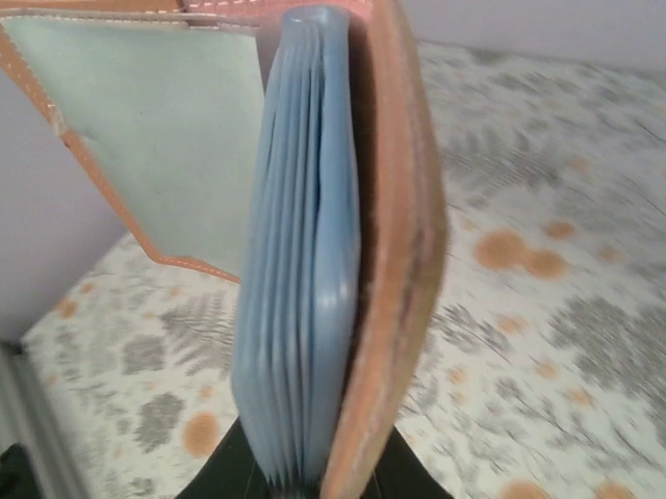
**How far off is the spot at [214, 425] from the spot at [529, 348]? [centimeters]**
Approx. 29.8 centimetres

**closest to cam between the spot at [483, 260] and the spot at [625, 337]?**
The spot at [625, 337]

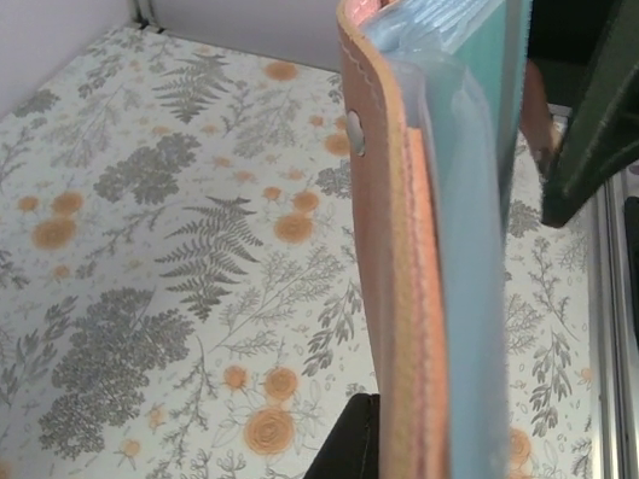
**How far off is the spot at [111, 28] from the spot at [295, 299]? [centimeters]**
Approx. 55.4 centimetres

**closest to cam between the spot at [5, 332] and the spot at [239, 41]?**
The spot at [5, 332]

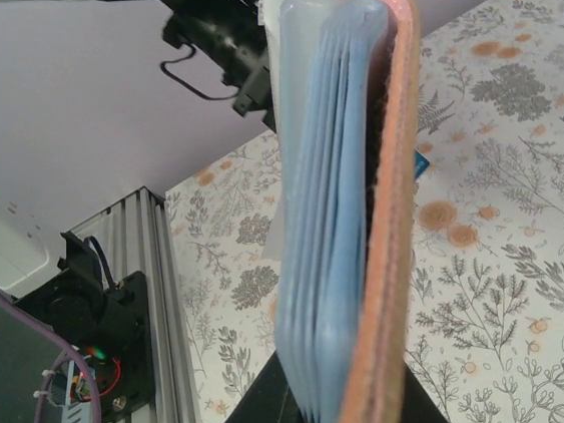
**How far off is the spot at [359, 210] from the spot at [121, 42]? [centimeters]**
Approx. 67.0 centimetres

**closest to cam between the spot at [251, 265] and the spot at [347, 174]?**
The spot at [347, 174]

